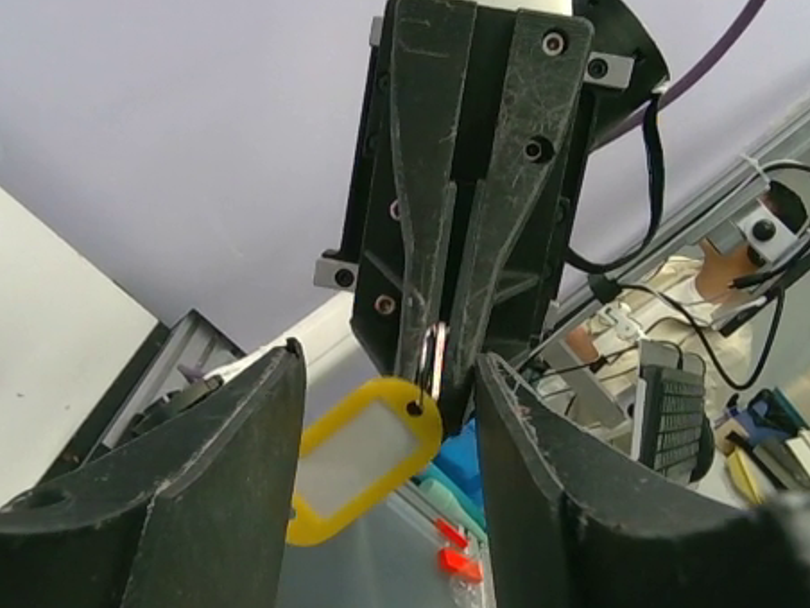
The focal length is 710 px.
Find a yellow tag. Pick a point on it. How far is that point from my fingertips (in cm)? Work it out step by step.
Where the fingertips would meet: at (384, 363), depth ≈ 14.9 cm
Yellow tag: at (382, 434), depth ≈ 14.4 cm
Forward = object depth − fingertip depth = 14.4 − 14.9 = -0.5 cm
Right of the fingertips ≈ 0.0 cm
Down from the fingertips ≈ 1.4 cm
Distance = √(forward² + right² + down²) = √((-0.5)² + 0.0² + 1.4²) = 1.5 cm
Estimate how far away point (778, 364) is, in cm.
315.3
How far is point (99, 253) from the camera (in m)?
0.83
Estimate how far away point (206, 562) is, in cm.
8.2
